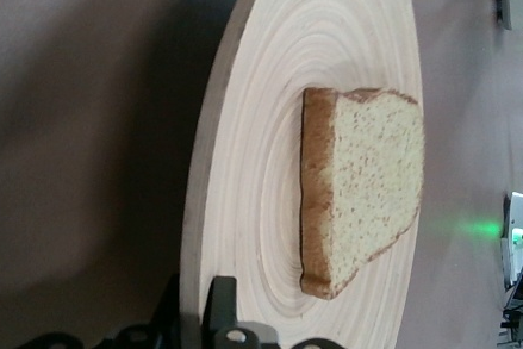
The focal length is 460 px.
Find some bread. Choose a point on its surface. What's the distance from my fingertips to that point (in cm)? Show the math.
Where the fingertips would meet: at (199, 320), depth ≈ 16.4 cm
Bread: at (361, 179), depth ≈ 26.2 cm
Ahead = object depth - fingertip depth = 26.2 - 16.4 = 9.8 cm
Right of the fingertips ≈ 8.5 cm
Down from the fingertips ≈ -4.3 cm
Straight-line distance = √(ahead² + right² + down²) = √(9.8² + 8.5² + (-4.3)²) = 13.7 cm
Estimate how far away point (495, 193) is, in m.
0.971
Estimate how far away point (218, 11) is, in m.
0.238
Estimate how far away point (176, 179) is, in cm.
21.4
